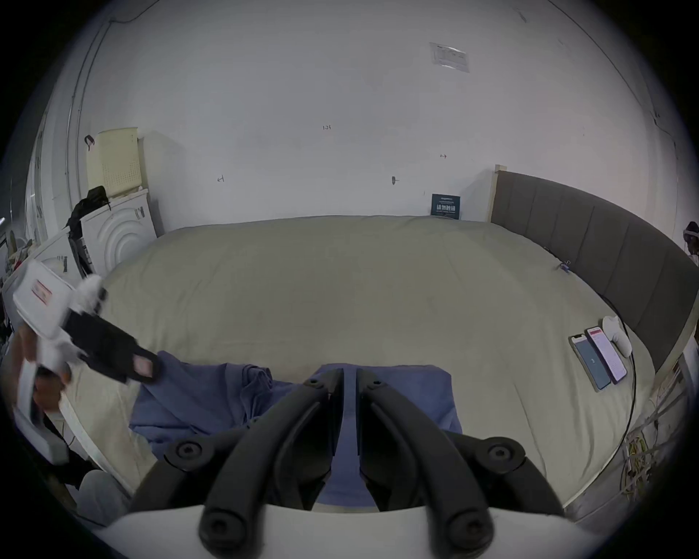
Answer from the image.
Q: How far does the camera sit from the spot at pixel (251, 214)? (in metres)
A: about 1.072 m
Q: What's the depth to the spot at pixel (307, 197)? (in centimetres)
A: about 103.0 cm
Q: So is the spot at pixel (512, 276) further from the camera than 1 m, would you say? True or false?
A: false
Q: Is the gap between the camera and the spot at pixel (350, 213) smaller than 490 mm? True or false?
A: false
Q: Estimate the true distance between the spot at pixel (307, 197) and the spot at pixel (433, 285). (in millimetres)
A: about 851 mm
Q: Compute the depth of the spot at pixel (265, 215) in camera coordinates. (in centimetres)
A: about 107.4 cm
